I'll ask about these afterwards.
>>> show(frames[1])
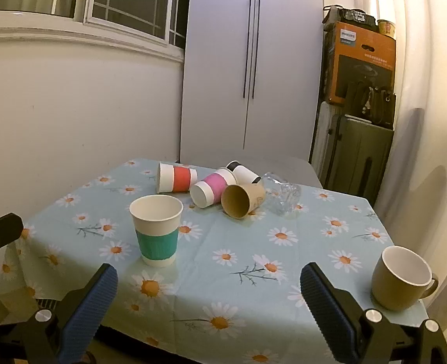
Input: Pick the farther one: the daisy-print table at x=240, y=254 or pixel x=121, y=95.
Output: The more distant is pixel x=121, y=95.
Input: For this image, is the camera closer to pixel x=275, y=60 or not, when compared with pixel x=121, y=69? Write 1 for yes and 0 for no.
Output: 0
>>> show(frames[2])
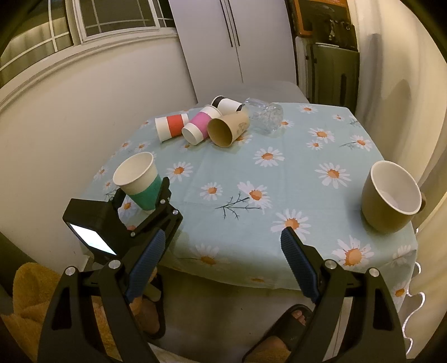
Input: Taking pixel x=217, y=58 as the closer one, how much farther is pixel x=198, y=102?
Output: Estimated 0.39 m.
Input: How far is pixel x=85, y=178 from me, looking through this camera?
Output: It's about 0.64 m away.
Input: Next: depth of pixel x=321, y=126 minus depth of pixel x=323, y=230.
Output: It's 0.17 m deeper.
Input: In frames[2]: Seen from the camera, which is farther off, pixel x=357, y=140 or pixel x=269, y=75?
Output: Pixel x=269, y=75, I'd say.
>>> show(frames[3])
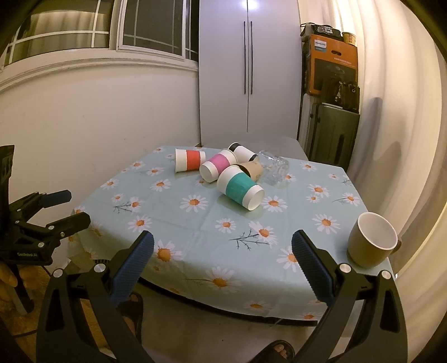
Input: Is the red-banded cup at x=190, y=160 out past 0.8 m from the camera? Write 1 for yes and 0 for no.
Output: 0
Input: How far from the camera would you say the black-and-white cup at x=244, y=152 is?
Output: Close to 0.50 m.
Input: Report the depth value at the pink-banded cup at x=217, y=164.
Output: That's 0.45 m.
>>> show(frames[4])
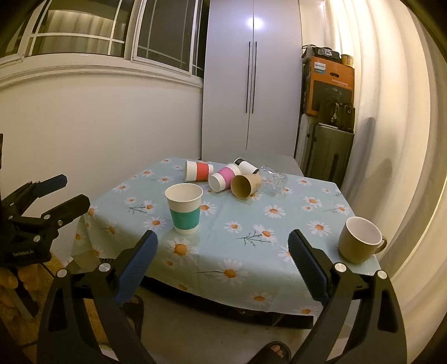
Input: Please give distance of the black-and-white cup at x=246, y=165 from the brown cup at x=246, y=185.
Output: They're about 0.10 m apart.
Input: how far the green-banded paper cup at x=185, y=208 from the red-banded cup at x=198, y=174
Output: They're about 0.26 m apart.
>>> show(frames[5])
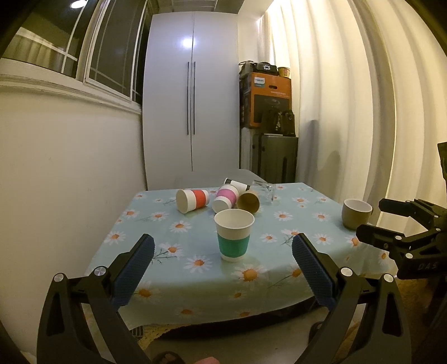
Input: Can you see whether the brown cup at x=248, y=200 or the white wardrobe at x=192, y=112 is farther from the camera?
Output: The white wardrobe is farther.
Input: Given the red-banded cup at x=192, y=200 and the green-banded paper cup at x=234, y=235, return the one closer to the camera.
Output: The green-banded paper cup is closer to the camera.
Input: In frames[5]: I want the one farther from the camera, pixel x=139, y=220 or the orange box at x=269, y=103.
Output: Looks like the orange box at x=269, y=103.
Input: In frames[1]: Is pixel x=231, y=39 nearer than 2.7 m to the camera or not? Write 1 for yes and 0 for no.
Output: 1
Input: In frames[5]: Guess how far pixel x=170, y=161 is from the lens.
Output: 1.70 m, roughly.
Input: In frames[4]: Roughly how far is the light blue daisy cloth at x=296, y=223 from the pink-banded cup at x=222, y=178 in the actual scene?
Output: Around 0.24 m.
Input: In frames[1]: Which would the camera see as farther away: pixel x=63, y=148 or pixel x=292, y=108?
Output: Pixel x=292, y=108, I'd say.
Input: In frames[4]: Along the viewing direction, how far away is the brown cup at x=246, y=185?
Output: Around 0.49 m.
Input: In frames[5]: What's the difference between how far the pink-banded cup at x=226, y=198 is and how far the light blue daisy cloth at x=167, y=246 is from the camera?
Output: 0.15 m.
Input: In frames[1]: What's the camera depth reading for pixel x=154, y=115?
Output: About 1.48 m from the camera.
